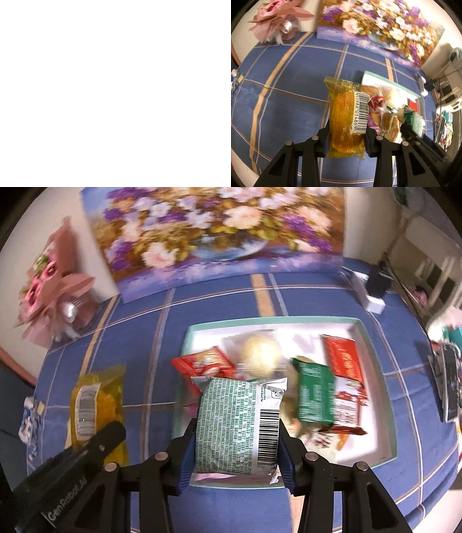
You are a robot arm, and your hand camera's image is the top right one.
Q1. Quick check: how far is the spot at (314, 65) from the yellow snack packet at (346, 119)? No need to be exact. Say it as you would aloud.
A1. twenty-five centimetres

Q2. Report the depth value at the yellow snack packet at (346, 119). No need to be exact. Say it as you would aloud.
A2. nine centimetres

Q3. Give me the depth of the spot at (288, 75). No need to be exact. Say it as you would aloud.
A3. twenty-four centimetres

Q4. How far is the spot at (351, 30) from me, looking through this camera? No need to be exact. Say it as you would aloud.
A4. thirty centimetres

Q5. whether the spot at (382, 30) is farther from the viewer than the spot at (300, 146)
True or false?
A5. true

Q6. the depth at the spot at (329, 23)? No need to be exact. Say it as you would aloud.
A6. twenty-eight centimetres

